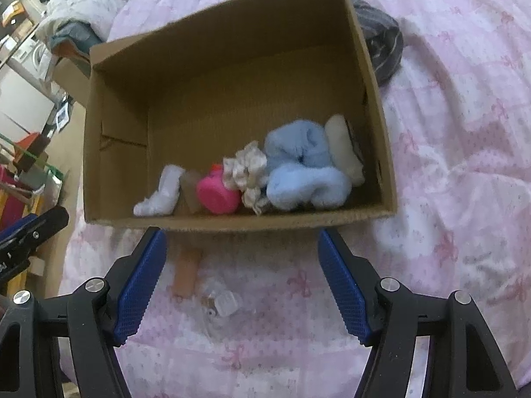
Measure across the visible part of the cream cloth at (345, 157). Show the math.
Real size ≈ 6.1 cm
Opposite edges: (331, 117), (356, 186)
Size in pixels = √((356 − 331)² + (186 − 117)²) = 73 px
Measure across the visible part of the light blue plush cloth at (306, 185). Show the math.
Real size ≈ 6.4 cm
Opposite edges: (266, 188), (349, 182)
Size in pixels = √((349 − 266)² + (188 − 182)²) = 83 px
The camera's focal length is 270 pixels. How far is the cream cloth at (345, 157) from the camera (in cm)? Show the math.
Distance = focal length × real size ÷ size in pixels = 270 × 6.1 ÷ 73 = 22.6 cm
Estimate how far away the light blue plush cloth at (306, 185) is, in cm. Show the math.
Distance = focal length × real size ÷ size in pixels = 270 × 6.4 ÷ 83 = 20.8 cm
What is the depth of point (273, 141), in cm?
23.0
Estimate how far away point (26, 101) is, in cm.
193.3
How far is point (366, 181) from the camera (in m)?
0.219
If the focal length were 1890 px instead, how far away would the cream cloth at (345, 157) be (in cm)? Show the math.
Distance = focal length × real size ÷ size in pixels = 1890 × 6.1 ÷ 73 = 157.9 cm
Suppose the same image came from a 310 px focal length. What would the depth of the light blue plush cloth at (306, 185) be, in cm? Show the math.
Distance = focal length × real size ÷ size in pixels = 310 × 6.4 ÷ 83 = 23.9 cm
